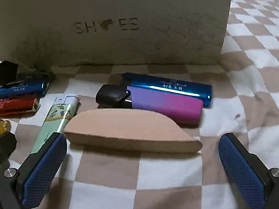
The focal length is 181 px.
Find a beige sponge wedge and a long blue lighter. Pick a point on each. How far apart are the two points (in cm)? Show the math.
Beige sponge wedge: pixel (133, 131), depth ≈ 10.9 cm
Long blue lighter: pixel (168, 85), depth ≈ 14.8 cm
Difference in the image plane ≈ 3.9 cm
Depth difference = 14.8 − 10.9 = 3.9 cm
Distance = √(difference in the image plane² + depth difference²) = √(3.9² + 3.9²) = 5.5 cm
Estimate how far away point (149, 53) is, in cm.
18.6
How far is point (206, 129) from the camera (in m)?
0.12
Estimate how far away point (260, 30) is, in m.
0.23
